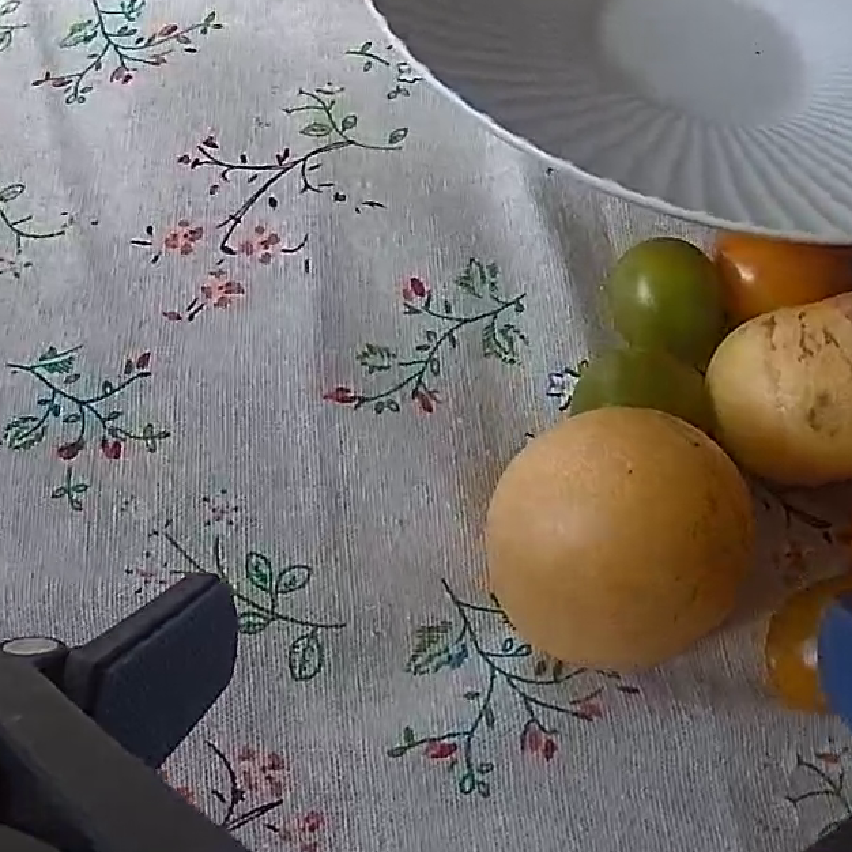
**Splitting the image with a vertical line between the large yellow-orange fruit @ (619,541) and the pale speckled fruit @ (821,389), is the pale speckled fruit @ (821,389) in the left or right part?
1) left 2) right**
2

**In the camera's view, should the gripper head right or left to get from the large yellow-orange fruit @ (619,541) to the pale speckled fruit @ (821,389)?
1) left 2) right**
2

**Would pulling the empty white ribbed plate @ (715,57) to the left bring it closer to the centre of the photo?
1) yes 2) no**
1

